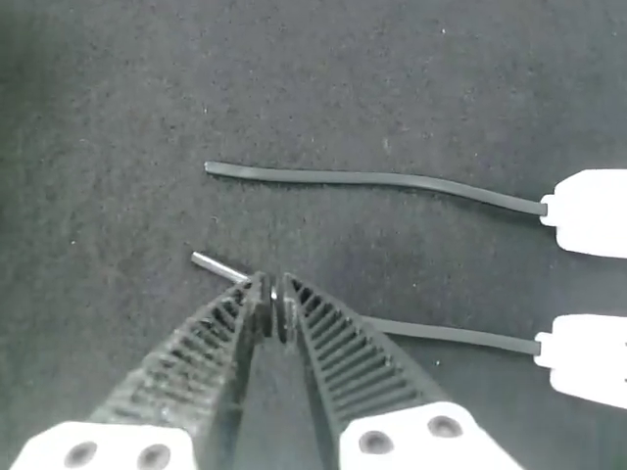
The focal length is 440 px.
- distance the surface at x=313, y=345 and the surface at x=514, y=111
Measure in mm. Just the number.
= 142
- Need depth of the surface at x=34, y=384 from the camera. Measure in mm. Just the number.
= 157
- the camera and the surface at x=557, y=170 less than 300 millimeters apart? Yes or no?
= yes
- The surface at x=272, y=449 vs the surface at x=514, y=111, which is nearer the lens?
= surface at x=272, y=449
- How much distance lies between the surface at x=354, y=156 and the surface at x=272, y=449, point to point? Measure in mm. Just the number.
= 113
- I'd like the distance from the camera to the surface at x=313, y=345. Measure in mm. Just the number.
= 101
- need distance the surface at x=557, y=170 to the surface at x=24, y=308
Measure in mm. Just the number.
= 212
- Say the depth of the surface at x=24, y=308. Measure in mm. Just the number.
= 163
